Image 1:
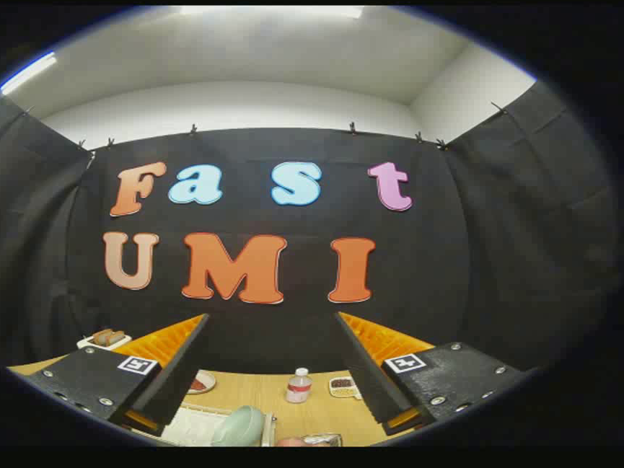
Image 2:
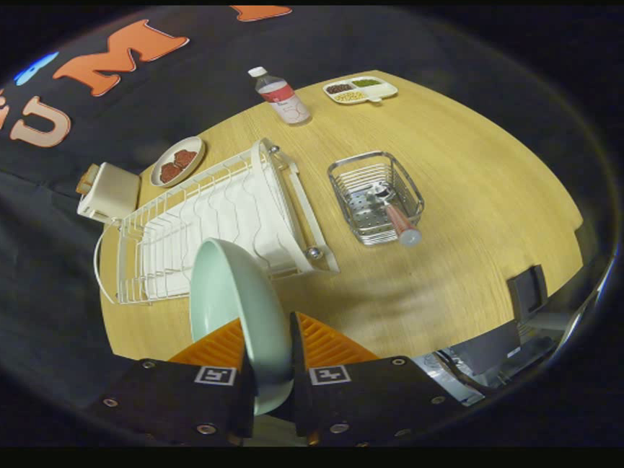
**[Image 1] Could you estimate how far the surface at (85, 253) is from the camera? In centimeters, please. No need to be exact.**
68 cm

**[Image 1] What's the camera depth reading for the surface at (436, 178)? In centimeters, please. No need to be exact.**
101 cm

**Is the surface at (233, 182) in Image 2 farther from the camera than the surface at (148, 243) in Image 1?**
no

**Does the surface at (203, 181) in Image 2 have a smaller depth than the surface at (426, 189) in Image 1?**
yes

